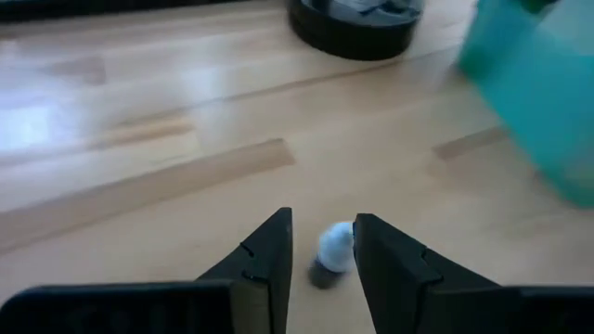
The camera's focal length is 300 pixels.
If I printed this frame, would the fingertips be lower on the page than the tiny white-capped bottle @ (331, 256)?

no

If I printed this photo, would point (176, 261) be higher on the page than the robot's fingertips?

no

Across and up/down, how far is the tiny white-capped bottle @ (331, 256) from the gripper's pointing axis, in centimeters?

right 0.4 / down 2.8

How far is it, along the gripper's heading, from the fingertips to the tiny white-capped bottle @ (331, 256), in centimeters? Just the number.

1.7

